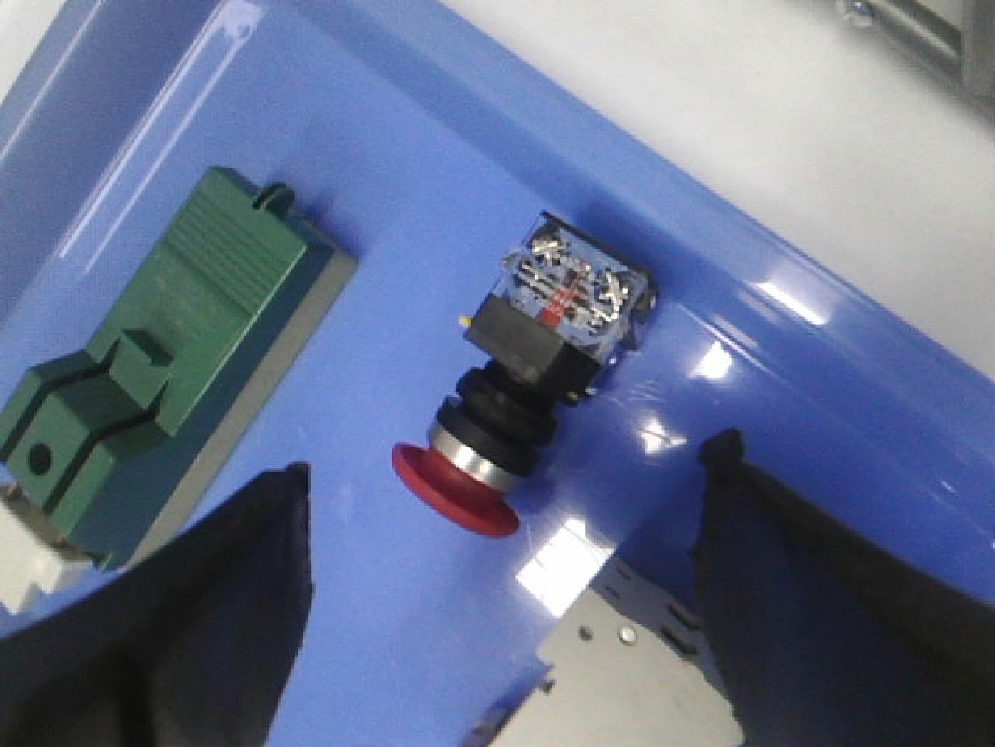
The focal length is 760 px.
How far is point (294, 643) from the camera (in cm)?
10.9
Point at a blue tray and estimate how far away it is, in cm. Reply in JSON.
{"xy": [415, 139], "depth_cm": 23.7}
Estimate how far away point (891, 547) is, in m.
0.188
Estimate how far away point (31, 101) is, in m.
0.250
